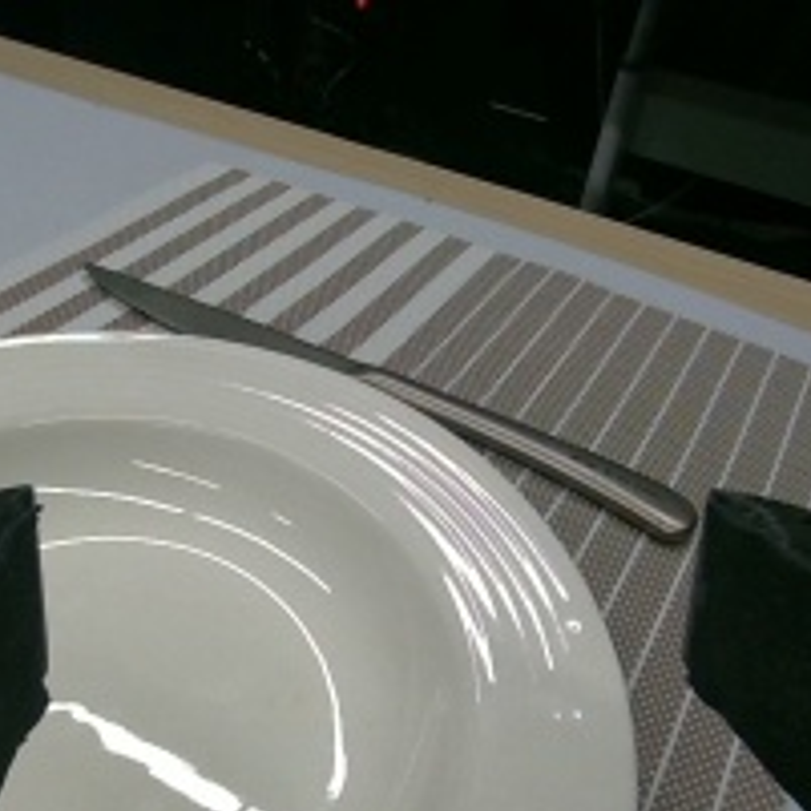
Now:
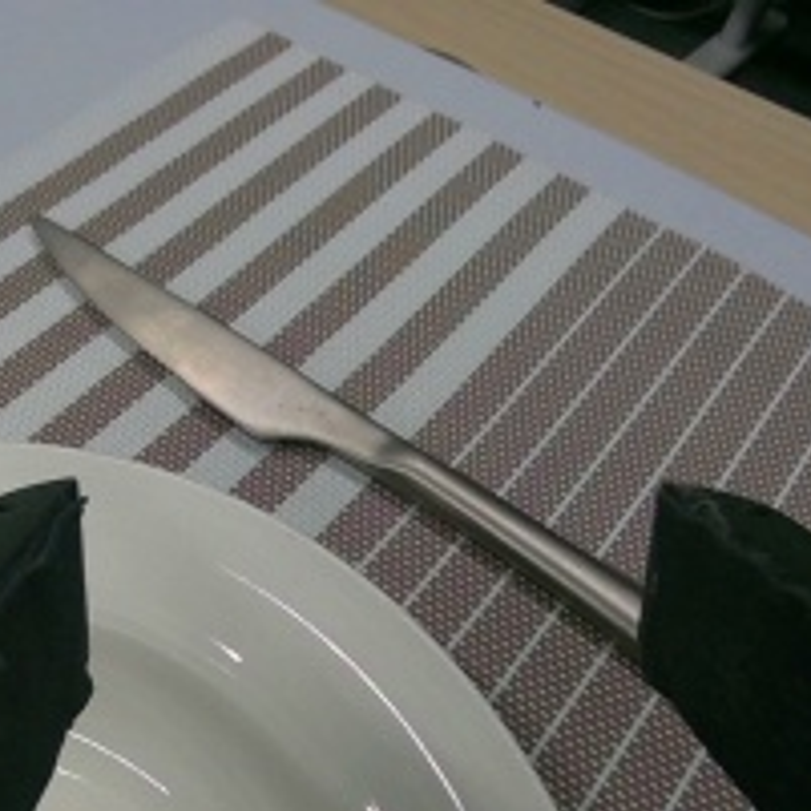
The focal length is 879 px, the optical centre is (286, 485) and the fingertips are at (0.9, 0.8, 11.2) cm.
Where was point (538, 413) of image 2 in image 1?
[460, 354]
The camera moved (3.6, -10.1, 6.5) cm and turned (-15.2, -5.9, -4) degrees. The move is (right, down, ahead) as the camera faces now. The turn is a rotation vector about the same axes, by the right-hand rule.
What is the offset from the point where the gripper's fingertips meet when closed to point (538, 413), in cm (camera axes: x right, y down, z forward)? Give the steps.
In image 1: (460, 354)
Lens distortion: small
With the camera's turn undone = (460, 354) rotated by (15.2, 5.9, 4) degrees = (593, 110)
Parallax in y = 110 − 413 = -303 px
Pixels from centre = 110 − 485 = -375 px
Depth = (focal length × move down − pixels from centre × move ahead) ÷ parallax = (879 × (-10.1) − (-375) × 6.5) ÷ (-303) = (-8877.9 − (-2437.5)) ÷ (-303) = -6440.4 ÷ (-303) = 21.3 cm
Right of the camera = (x − centre x) × depth ÷ focal length = (538 − 286) × 21.3 ÷ 879 = 6.1 cm
Down from the camera = (y − centre y) × depth ÷ focal length = (413 − 485) × 21.3 ÷ 879 = -1.7 cm
Offset = (right, down, depth) − fingertips = (6.1, -1.7, 21.3) − (0.9, 0.8, 11.2) = (5.2, -2.5, 10.1) cm
Between the fingers? no
